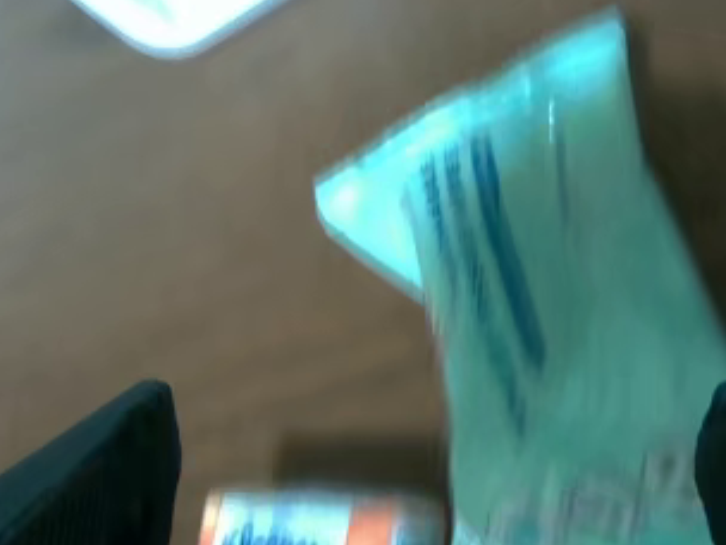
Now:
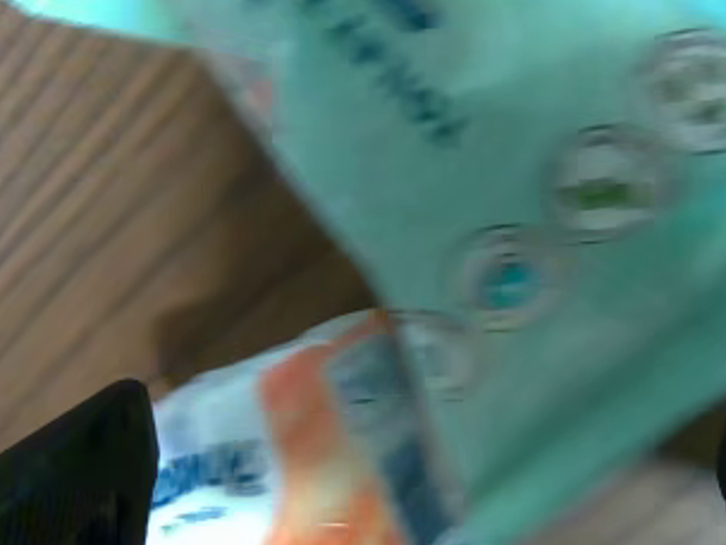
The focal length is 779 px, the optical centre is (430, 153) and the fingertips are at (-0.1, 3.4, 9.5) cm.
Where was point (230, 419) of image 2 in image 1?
[321, 528]
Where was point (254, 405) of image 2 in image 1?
[341, 527]
